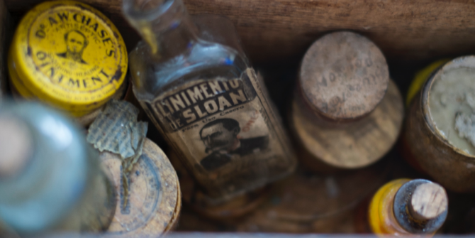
will need to grip the bottle label @ 225,133, how wide is it
Around 49 millimeters.

The cork stopper @ 344,76 less wide than 20 millimeters?
No.

Measure longest side of the glass bottle shoulder @ 181,67.
Around 42 millimeters.

What depth would a depth sensor at the camera report for the glass bottle shoulder @ 181,67?
Around 154 millimeters.

how far apart the cork stopper @ 344,76 and the glass bottle shoulder @ 181,67
Around 74 millimeters.

